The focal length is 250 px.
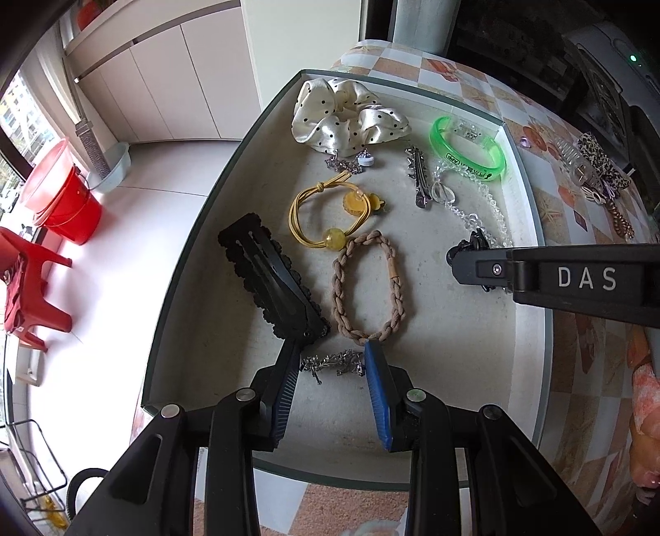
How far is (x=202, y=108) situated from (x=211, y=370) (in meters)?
1.002

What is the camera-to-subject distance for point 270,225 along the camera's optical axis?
15.3cm

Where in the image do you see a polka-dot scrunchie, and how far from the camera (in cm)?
(347, 116), 16.3 cm

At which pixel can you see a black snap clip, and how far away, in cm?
[272,276], 13.4 cm

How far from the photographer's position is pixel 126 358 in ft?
2.140

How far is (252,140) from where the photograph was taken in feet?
0.487

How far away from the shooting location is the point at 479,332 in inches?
5.41

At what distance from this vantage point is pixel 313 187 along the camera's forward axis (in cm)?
15.6

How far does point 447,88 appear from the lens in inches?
9.61

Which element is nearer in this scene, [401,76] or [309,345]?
[309,345]

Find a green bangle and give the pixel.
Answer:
(468, 149)

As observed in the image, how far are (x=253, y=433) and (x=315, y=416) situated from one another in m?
0.062

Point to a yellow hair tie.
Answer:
(326, 215)

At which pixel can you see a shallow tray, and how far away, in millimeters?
[526,330], 128 millimeters

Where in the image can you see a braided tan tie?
[369,289]

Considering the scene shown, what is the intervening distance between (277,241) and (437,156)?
5.88 inches

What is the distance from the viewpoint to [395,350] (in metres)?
0.132

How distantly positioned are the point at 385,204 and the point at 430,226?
33mm

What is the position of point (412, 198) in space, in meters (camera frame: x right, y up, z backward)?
(0.056, 0.058, -0.165)

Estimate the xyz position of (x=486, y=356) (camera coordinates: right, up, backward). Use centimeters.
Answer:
(9.6, -4.7, -13.3)

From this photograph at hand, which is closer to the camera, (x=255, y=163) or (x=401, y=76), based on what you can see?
(x=255, y=163)

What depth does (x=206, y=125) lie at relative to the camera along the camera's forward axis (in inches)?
31.18

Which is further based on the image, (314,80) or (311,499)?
(314,80)
